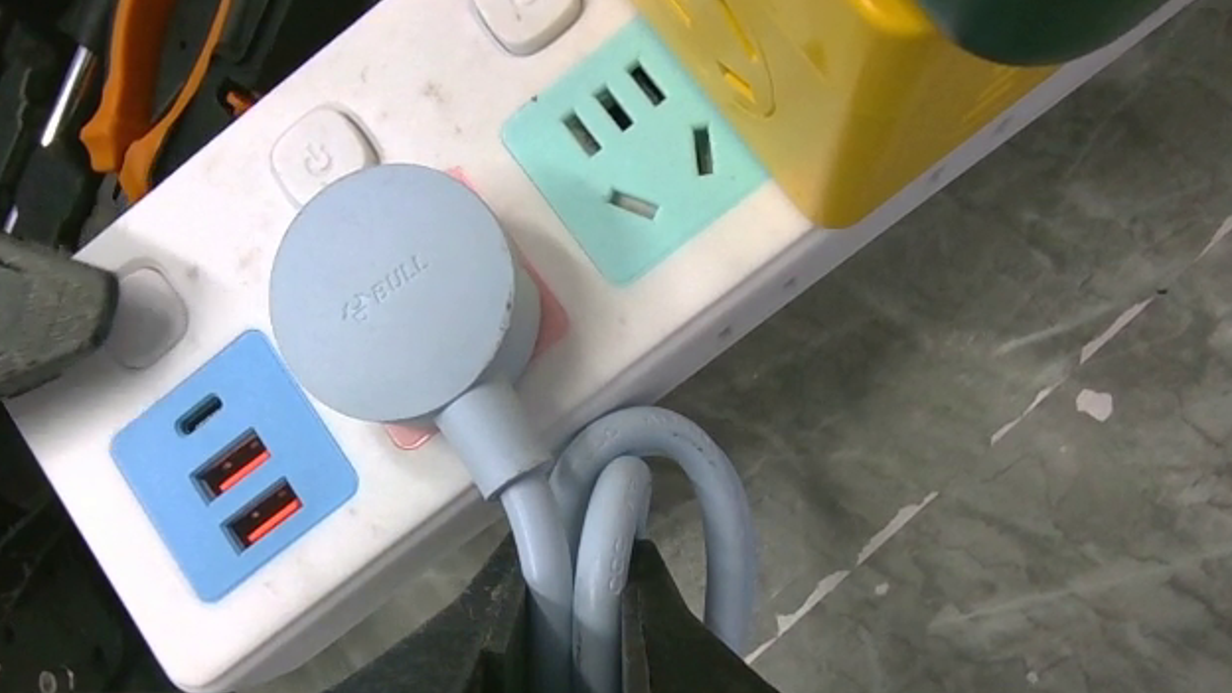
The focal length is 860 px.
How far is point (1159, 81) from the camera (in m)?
0.172
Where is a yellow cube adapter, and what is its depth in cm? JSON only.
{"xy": [849, 93], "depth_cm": 9.0}
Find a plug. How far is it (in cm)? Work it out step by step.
Pixel: (401, 283)
Edge pixels: (285, 233), (524, 367)
Apparent size = √((524 - 285)² + (367 - 233)²) = 274 px
True size ≈ 3.7 cm
Depth = focal length × true size / apparent size = 860 × 3.7 / 274 = 11.6 cm
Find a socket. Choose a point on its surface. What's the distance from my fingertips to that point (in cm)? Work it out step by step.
Where the fingertips would meet: pixel (584, 554), depth ≈ 14.9 cm
Socket: pixel (622, 143), depth ≈ 13.1 cm
Ahead = object depth - fingertip depth = 13.1 - 14.9 = -1.8 cm
Right of the fingertips ≈ 0.7 cm
Down from the fingertips ≈ -6.5 cm
Distance = √(ahead² + right² + down²) = √((-1.8)² + 0.7² + (-6.5)²) = 6.8 cm
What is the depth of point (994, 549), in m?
0.189
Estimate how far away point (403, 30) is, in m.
0.139
